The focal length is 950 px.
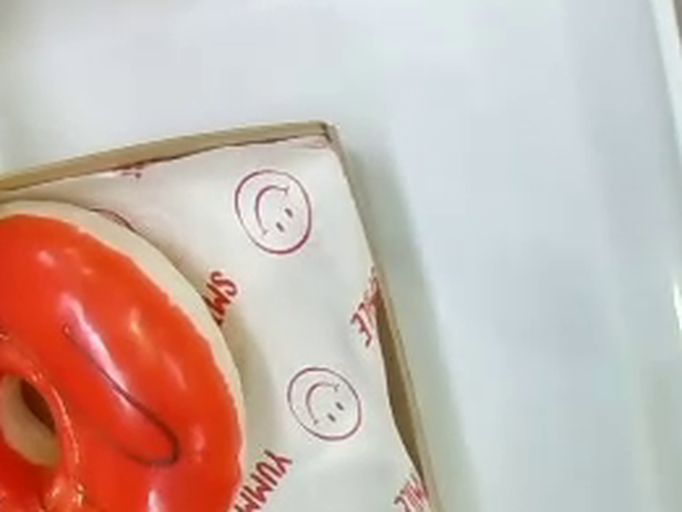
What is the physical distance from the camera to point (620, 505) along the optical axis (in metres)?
0.188

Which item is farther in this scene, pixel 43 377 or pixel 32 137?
pixel 32 137

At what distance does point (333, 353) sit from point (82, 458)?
0.057m

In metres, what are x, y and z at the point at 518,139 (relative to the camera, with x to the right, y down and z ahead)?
(0.033, -0.022, 0.176)

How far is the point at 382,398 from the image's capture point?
19.8 centimetres

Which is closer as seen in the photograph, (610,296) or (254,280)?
(610,296)

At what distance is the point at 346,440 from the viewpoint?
204mm

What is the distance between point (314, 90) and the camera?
7.30 inches

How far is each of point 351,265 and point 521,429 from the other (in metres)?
0.049

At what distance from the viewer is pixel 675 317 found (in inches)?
6.85

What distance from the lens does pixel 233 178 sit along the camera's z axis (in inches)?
7.62

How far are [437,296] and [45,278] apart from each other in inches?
3.05

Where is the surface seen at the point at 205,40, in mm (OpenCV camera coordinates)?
(-28, -44, 190)

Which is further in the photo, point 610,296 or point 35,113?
point 35,113

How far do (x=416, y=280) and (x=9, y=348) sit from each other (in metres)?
0.084

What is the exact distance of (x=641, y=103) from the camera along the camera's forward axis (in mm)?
166

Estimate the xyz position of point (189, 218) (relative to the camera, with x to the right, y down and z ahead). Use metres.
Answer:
(-0.032, -0.008, 0.200)

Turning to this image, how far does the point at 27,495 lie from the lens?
19.5cm

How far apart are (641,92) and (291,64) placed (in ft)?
0.223

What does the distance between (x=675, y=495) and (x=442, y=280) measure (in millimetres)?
66

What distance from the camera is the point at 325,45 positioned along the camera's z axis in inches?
7.19
